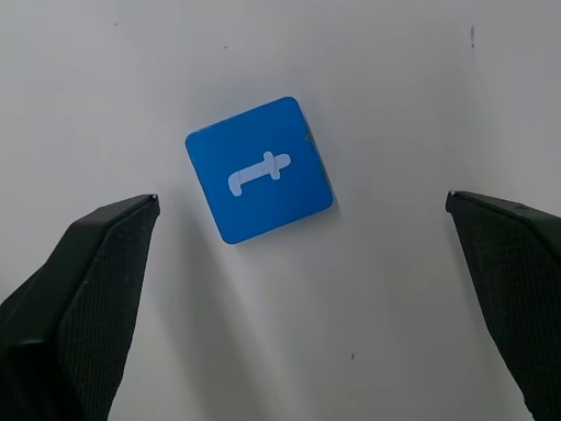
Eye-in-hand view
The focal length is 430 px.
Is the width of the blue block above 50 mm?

No

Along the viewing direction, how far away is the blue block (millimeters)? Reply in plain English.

The blue block lies at roughly 116 mm from the camera.

